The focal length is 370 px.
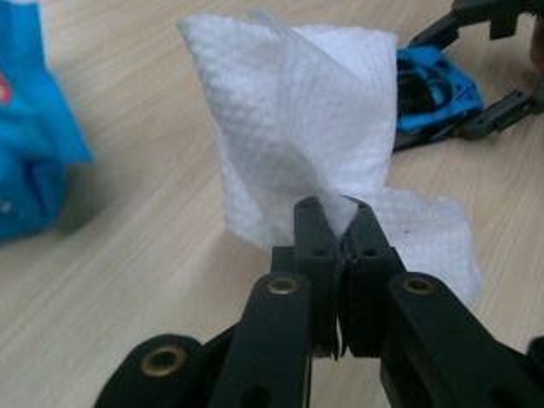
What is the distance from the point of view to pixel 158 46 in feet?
0.79

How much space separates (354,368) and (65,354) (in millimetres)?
120

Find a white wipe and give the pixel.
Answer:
[308, 109]

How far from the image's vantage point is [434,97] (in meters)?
0.22

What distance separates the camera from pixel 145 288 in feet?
0.55

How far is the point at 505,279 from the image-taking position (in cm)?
19.9

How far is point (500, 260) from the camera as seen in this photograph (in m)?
0.20

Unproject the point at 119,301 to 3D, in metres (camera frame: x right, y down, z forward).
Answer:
(-0.065, 0.042, 0.162)

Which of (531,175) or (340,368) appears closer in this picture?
(340,368)

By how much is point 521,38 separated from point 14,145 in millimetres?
401

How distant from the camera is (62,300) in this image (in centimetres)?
15.9

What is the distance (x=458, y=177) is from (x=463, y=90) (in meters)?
0.06

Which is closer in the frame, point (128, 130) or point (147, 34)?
point (128, 130)

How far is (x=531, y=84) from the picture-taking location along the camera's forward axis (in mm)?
296

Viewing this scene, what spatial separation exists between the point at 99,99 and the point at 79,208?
7.0 centimetres

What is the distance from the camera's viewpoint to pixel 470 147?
24.6cm

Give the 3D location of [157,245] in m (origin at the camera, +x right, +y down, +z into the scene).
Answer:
(-0.054, 0.020, 0.177)

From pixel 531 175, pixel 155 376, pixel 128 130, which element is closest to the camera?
pixel 155 376
